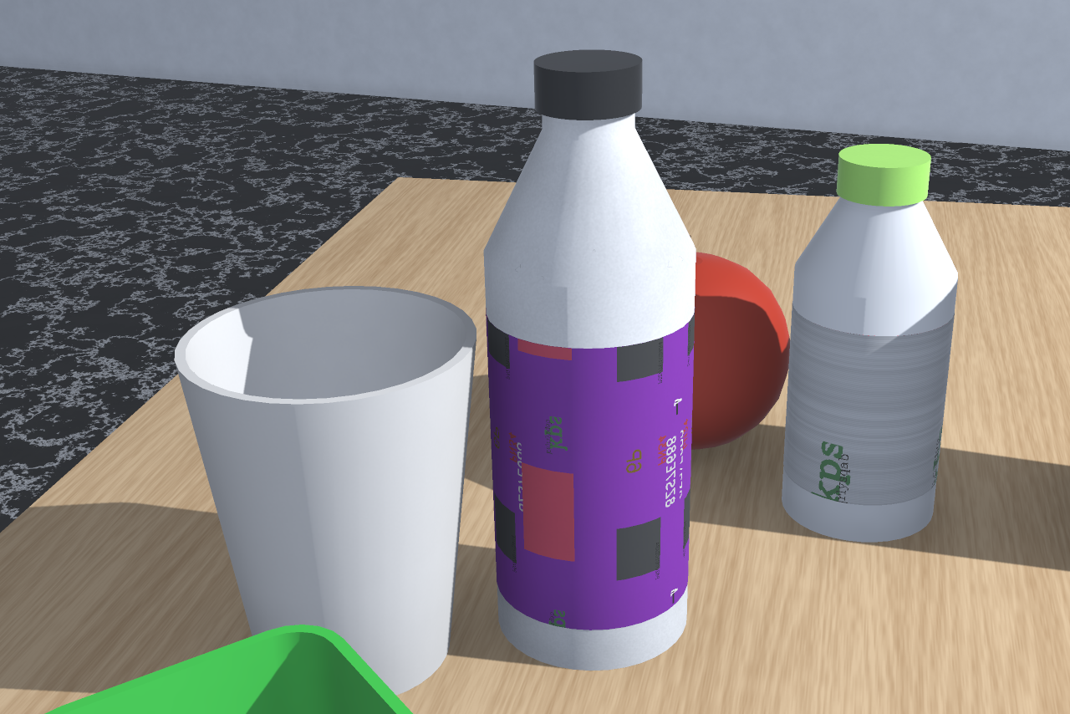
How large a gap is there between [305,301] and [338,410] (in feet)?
0.270

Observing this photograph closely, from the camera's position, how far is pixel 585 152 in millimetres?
376

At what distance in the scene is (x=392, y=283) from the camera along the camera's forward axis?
0.739m

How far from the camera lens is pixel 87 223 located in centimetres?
319.0

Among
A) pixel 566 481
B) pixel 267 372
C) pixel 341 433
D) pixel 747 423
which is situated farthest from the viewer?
pixel 747 423

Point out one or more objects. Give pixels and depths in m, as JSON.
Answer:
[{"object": "cup", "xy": [341, 467], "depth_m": 0.369}]

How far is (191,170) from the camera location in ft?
11.732

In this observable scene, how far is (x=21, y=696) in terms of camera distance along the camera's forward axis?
421 mm

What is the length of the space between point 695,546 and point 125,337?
7.298 ft

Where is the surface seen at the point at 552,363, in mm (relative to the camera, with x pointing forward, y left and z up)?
(386, -5, -2)

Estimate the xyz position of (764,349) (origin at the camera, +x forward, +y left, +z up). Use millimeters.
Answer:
(522, -87, 3)

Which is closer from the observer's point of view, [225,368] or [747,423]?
[225,368]

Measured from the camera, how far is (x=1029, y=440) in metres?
0.558

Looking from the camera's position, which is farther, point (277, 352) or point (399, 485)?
point (277, 352)

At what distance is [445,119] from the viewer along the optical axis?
13.176ft

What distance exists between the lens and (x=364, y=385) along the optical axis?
0.443 meters

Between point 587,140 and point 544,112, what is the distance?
14mm

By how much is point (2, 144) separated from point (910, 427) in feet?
12.524
